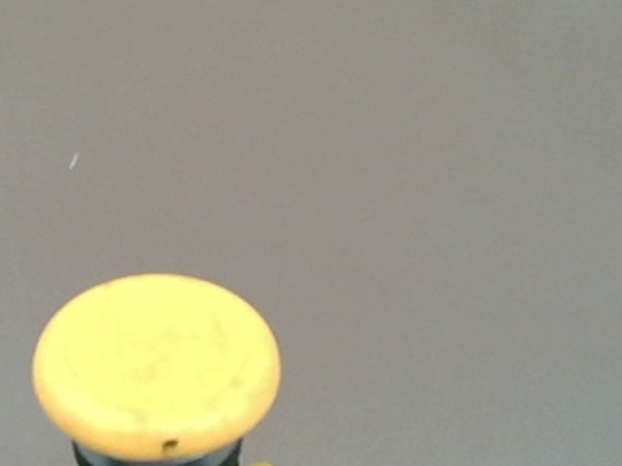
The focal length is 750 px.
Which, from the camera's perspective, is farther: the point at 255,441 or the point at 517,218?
the point at 517,218

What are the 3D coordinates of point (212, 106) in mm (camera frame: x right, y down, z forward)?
(-43, -54, 322)

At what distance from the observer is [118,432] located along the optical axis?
102 millimetres

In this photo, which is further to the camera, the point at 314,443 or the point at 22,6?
the point at 22,6

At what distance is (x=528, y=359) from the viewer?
0.271m

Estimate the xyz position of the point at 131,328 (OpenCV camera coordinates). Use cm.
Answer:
(-2.9, 1.5, 11.6)

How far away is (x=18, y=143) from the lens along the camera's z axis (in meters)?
0.298

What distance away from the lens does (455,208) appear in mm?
306

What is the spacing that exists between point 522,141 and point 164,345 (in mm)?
249

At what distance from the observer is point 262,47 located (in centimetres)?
34.6

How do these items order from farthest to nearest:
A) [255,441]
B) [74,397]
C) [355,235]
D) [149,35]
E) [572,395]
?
[149,35]
[355,235]
[572,395]
[255,441]
[74,397]

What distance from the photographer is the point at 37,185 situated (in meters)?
0.287

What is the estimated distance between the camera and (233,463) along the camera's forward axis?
0.412 feet

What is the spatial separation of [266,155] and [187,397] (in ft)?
0.693

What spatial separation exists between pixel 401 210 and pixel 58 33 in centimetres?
17.5

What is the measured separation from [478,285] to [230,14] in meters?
0.172

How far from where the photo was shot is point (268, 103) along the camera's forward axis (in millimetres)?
326

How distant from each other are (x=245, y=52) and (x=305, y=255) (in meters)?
0.110

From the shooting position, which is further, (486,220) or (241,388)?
(486,220)

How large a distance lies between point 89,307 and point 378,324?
165mm

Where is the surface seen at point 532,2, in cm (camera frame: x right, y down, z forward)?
(10.4, -10.9, 38.3)

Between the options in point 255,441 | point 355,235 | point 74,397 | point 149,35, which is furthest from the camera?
point 149,35

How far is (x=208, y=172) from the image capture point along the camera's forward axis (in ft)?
0.988
